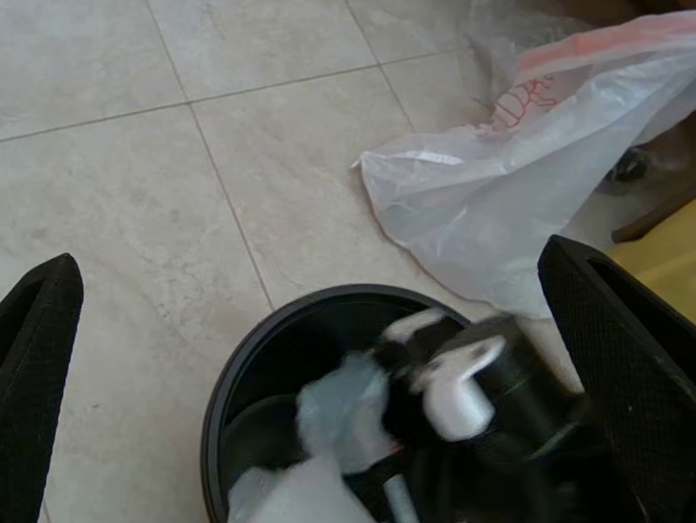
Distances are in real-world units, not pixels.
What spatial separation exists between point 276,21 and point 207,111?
0.21 m

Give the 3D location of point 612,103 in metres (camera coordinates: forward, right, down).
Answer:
(0.636, 0.253, -0.153)

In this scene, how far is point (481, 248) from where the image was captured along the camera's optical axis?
2.478ft

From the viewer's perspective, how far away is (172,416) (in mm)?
640

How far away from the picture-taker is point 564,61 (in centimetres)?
70.5

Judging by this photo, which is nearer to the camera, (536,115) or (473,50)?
(536,115)

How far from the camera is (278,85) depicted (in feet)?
2.92

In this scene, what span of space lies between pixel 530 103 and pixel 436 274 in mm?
236

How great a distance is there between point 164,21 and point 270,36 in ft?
0.53

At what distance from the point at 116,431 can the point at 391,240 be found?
41.9cm

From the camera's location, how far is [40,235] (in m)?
0.68

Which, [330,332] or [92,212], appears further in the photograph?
[92,212]

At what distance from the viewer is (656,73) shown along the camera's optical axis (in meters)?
0.62

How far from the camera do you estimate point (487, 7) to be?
102.8 cm

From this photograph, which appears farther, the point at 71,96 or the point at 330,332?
the point at 71,96

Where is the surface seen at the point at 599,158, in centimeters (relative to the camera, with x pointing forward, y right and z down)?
(66.2, 25.2, -10.4)

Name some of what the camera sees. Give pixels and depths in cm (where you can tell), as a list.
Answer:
- limp new bag (532, 161): 67.6 cm
- dark round bin (262, 367)
- clear crinkly bag (504, 24)

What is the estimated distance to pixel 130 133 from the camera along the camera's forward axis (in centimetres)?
78.6
